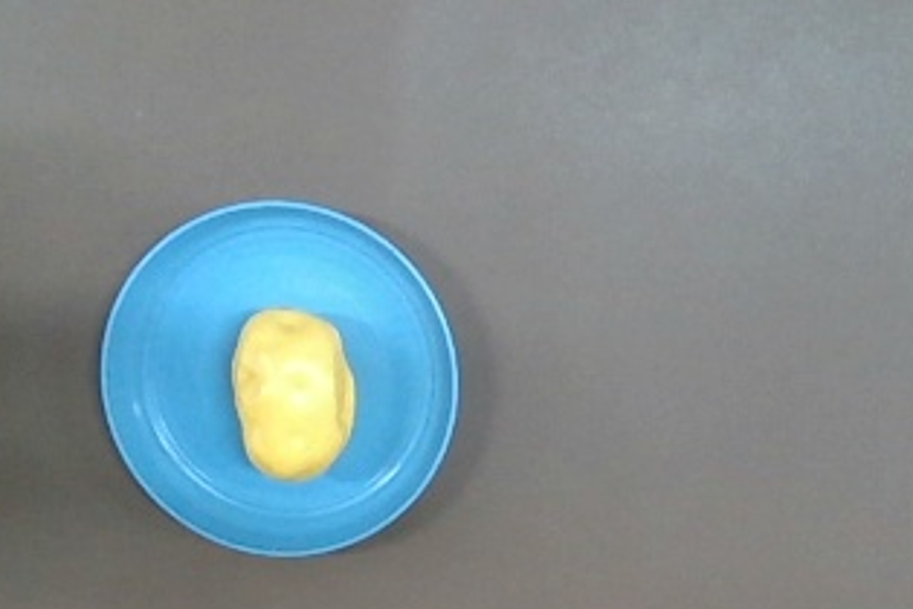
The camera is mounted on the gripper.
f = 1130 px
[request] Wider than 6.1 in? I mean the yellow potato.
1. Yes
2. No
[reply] 2
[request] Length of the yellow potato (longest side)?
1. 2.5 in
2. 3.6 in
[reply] 2
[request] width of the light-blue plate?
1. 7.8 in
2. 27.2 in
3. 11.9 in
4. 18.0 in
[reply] 1
